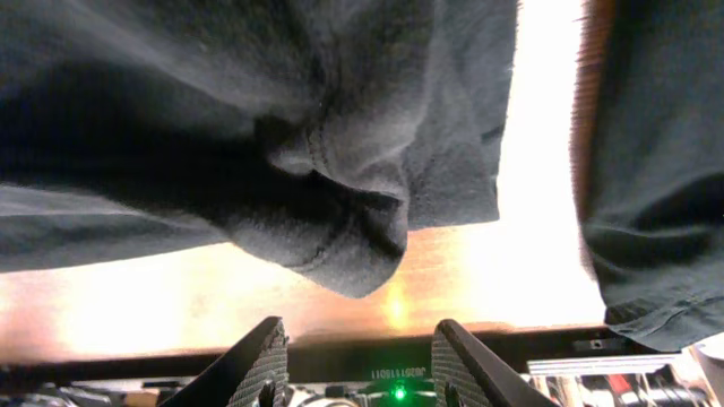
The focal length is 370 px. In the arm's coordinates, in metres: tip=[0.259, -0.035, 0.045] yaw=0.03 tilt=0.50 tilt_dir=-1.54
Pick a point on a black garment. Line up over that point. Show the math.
Black garment: pixel (277, 126)
Where the gripper would land: (358, 255)
Offset right in the image ~ -0.022 m
Offset up in the image ~ 0.031 m
Image right, in the arm's axes = (cos(yaw), sin(yaw)) = (cos(0.03), sin(0.03)) = (1.000, 0.030)
Image up, in the arm's axes = (-sin(yaw), cos(yaw)) = (-0.030, 1.000)
Move = offset right * image right + offset up * image up = -0.022 * (1.000, 0.030) + 0.031 * (-0.030, 1.000) = (-0.023, 0.030) m
New position = tip + move = (0.259, -0.035) + (-0.023, 0.030) = (0.236, -0.005) m
Distance to move = sqrt((-0.023)**2 + 0.030**2) = 0.038 m
Lined up before the move (within 0.02 m)? 0.038 >= 0.02, so no
